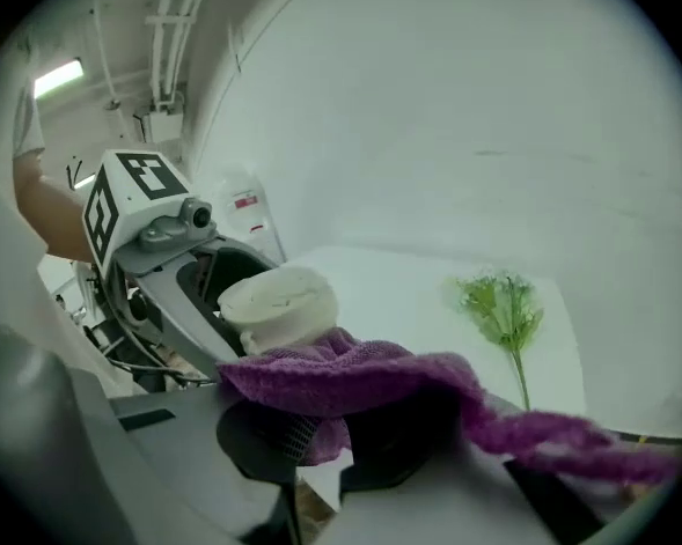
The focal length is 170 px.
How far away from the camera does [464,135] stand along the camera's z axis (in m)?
0.335

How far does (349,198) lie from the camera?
691 mm

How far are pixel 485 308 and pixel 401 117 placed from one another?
568 mm

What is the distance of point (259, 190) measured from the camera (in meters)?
1.162

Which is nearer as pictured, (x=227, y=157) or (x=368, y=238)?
(x=368, y=238)

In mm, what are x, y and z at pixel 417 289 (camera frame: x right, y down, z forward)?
(184, 42, 401)

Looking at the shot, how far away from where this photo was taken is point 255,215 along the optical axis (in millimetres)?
1178

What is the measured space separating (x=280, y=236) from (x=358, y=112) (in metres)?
0.951

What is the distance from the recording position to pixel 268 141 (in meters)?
0.886

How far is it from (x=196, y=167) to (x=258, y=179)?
99.68 inches

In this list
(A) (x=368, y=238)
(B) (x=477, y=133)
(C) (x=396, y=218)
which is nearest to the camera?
(B) (x=477, y=133)

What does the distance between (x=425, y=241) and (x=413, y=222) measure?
0.074 m

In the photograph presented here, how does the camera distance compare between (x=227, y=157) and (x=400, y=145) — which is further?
(x=227, y=157)

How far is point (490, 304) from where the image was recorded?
235mm

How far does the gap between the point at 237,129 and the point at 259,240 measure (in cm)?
95.6

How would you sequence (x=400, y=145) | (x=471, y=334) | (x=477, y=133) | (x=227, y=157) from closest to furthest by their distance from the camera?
(x=471, y=334) < (x=477, y=133) < (x=400, y=145) < (x=227, y=157)

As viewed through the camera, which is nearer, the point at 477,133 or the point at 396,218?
the point at 477,133

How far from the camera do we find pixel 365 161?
56.8 cm

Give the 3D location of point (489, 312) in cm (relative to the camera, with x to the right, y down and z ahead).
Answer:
(24.4, 6.8, 23.4)

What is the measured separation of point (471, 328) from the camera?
261mm

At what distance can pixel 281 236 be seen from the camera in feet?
4.008

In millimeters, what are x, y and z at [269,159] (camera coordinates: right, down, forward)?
(-456, -718, 949)

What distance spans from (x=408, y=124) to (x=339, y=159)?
302 millimetres
